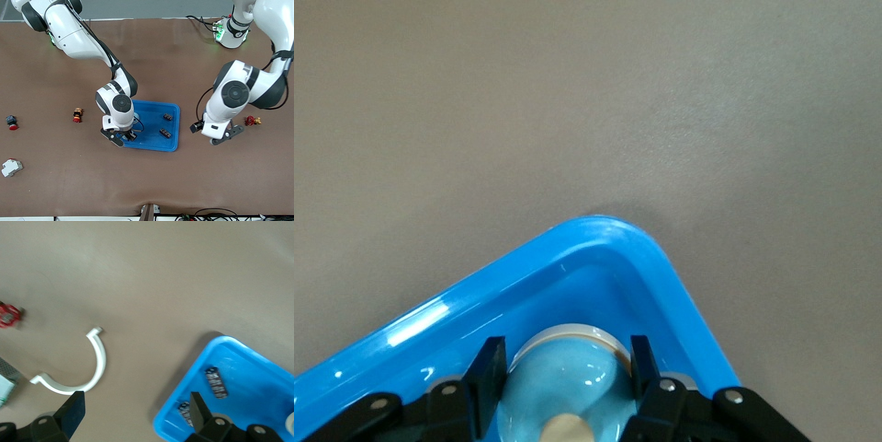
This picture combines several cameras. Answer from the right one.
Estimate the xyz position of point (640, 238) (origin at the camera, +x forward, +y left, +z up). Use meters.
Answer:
(0.161, -0.023, -0.007)

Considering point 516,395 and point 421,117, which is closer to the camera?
point 516,395

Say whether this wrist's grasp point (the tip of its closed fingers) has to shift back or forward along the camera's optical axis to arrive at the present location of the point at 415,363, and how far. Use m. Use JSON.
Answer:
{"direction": "forward", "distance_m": 0.019}

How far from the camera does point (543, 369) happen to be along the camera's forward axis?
0.135m

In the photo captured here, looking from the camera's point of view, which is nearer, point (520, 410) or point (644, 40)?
point (520, 410)

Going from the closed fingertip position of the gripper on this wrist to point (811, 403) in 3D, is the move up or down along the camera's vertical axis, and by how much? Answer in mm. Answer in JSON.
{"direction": "down", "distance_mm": 38}

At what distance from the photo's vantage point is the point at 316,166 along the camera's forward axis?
0.194m

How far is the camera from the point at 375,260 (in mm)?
192

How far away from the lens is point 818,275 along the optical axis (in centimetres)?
19.3

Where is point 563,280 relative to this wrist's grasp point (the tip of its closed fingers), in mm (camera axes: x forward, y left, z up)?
(24, 3, 29)

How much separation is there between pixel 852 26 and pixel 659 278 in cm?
18.2

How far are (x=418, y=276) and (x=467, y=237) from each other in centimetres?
3.4

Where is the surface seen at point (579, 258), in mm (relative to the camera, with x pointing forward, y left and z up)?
(171, 5, -17)

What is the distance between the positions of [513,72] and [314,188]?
0.414 feet

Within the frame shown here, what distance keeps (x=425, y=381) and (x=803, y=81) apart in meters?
0.263

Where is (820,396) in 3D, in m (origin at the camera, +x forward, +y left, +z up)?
(0.191, -0.125, -0.094)

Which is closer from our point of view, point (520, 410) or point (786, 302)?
point (520, 410)

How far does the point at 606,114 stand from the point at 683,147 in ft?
0.149

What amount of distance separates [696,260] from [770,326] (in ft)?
0.177

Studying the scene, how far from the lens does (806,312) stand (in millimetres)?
192

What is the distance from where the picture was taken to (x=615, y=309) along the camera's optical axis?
0.620ft

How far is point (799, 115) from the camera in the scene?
7.73 inches

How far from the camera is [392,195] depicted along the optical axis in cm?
19.3

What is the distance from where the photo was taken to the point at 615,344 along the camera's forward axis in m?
0.149

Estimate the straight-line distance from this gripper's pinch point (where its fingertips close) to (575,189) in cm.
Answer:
8.4
